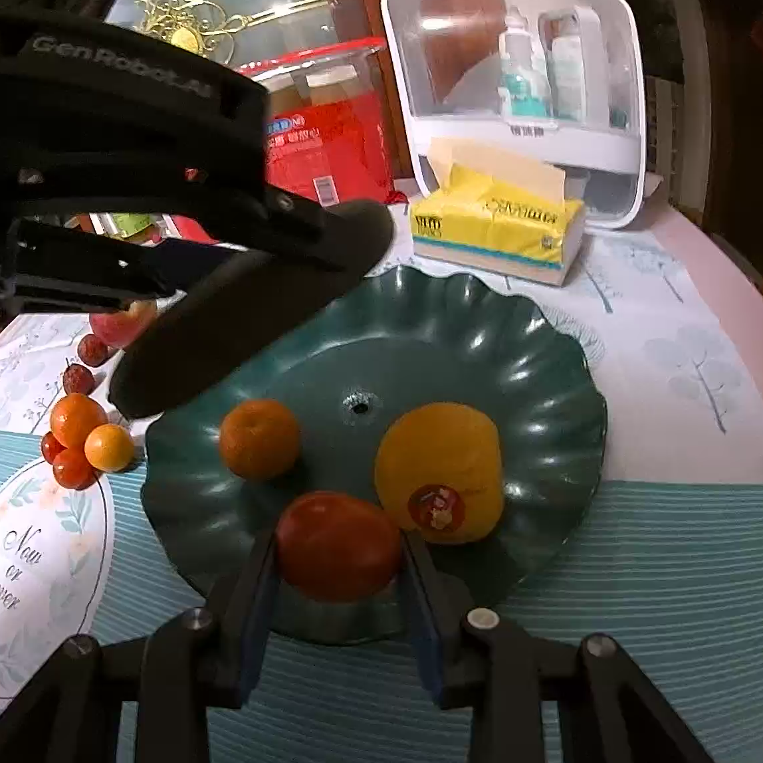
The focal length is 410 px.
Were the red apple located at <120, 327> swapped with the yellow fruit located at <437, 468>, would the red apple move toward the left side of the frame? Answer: no
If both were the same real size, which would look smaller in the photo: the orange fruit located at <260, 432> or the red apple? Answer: the red apple
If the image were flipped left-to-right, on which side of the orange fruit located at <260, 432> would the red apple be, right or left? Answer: right
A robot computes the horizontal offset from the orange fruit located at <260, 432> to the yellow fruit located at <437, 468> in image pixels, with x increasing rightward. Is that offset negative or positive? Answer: positive
